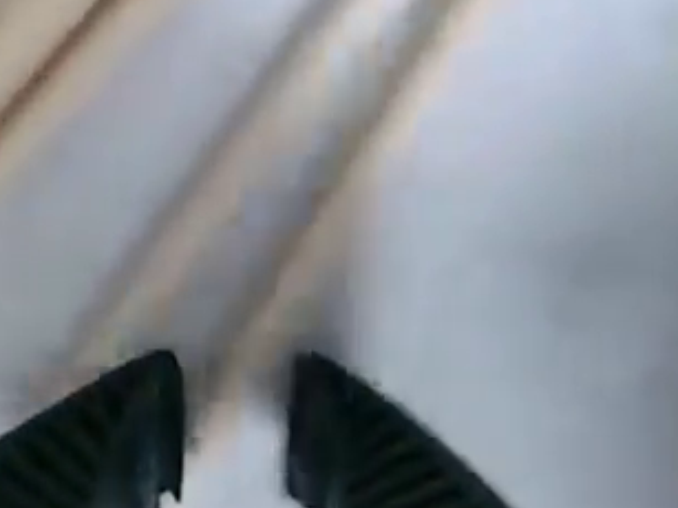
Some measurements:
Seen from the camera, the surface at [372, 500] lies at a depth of 10 cm.
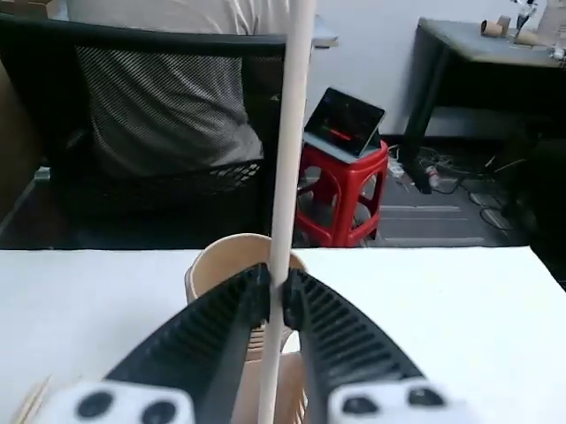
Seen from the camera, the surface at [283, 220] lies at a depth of 13 cm.
